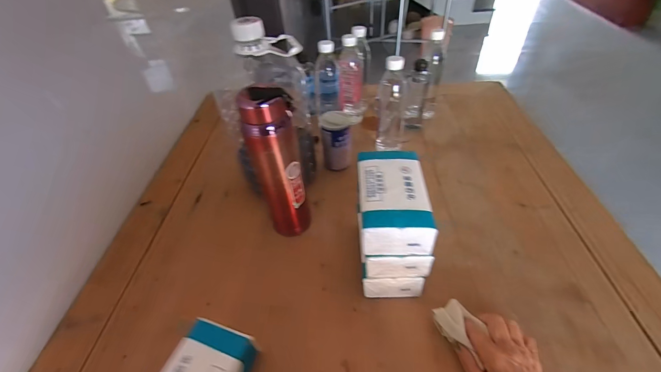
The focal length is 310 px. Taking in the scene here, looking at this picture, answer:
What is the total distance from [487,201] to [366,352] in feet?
1.27

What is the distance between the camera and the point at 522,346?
385 mm

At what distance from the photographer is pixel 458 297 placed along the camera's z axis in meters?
0.48

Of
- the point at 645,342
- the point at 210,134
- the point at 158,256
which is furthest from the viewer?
the point at 210,134

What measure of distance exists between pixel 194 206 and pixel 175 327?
10.52 inches

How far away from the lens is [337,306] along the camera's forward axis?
48.6cm

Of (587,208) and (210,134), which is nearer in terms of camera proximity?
(587,208)

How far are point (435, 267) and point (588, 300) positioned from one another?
0.22 m

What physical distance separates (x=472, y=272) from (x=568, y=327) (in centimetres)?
13.9

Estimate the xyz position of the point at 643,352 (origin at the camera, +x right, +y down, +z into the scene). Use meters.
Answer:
(0.420, 0.223, 0.409)

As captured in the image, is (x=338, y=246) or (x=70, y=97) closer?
(x=338, y=246)

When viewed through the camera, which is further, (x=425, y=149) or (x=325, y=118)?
(x=425, y=149)

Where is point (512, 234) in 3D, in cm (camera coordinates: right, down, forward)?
(33.6, 8.9, 56.3)

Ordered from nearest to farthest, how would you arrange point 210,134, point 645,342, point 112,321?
point 645,342
point 112,321
point 210,134

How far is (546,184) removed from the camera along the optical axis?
65.1 cm

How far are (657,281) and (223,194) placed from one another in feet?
2.62

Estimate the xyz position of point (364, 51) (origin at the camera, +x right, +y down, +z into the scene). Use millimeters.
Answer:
(88, -347, 790)

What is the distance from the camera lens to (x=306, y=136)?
622 millimetres

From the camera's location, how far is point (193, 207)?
671mm

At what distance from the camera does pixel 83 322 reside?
1.629 ft

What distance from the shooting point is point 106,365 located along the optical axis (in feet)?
1.47

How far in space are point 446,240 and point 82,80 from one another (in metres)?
0.99

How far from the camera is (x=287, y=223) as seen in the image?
0.58 meters
